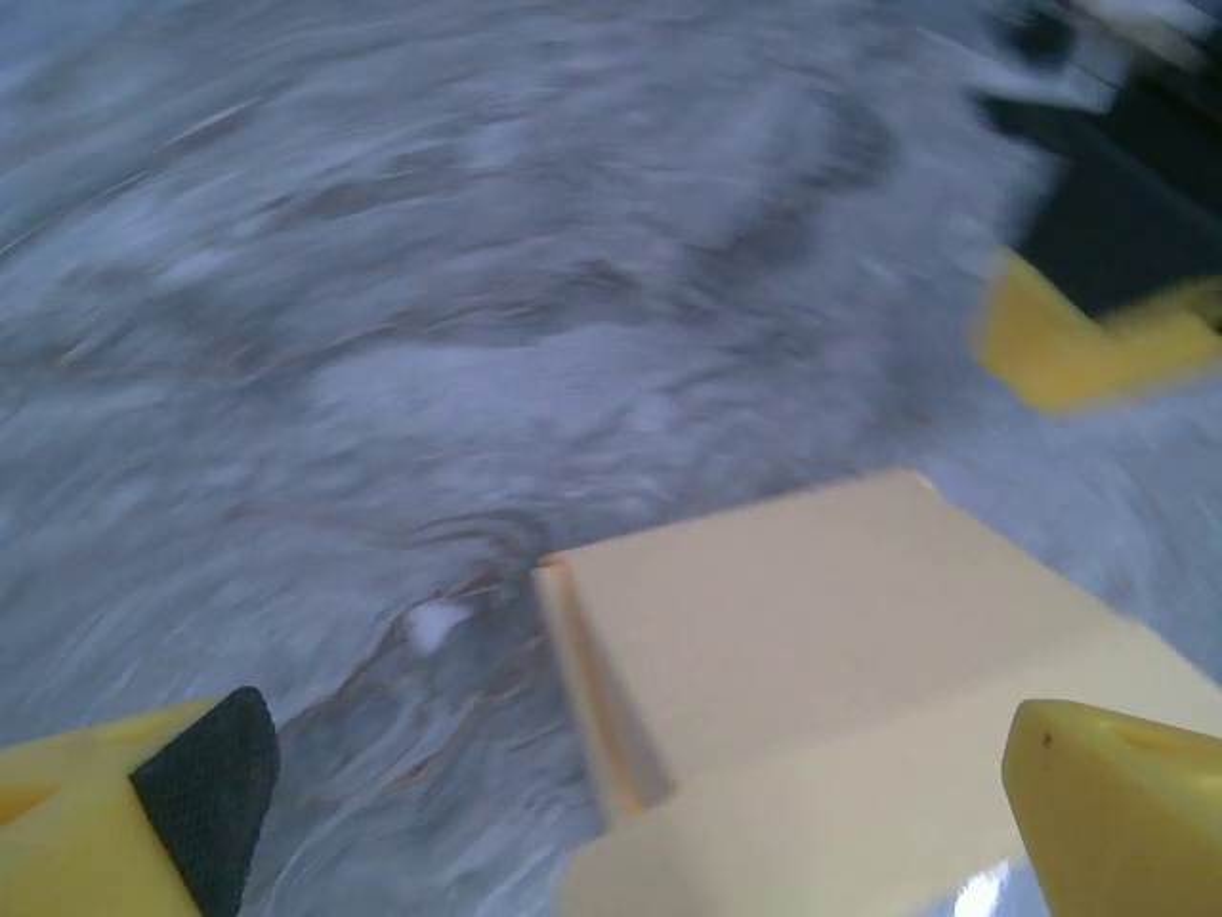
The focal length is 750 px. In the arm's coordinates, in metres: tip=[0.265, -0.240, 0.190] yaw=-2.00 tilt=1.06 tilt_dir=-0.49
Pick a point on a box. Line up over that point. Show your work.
Box: pixel (799, 673)
Going straight down, the gripper lands at: (592, 841)
Gap right in the image ≈ 0.054 m
Gap up in the image ≈ 0.043 m
Image right, in the arm's axes = (cos(yaw), sin(yaw)) = (cos(-2.00), sin(-2.00)) = (-0.416, -0.909)
Image up, in the arm's axes = (-sin(yaw), cos(yaw)) = (0.909, -0.416)
Move = gap right × image right + gap up × image up = 0.054 × (-0.416, -0.909) + 0.043 × (0.909, -0.416) = (0.017, -0.067) m
Target = tip + move = (0.265, -0.240) + (0.017, -0.067) = (0.282, -0.307) m
Length of the move = √(0.017² + (-0.067)²) = 0.069 m
Already lined up (within 0.02 m)? 0.069 ≥ 0.02, so no
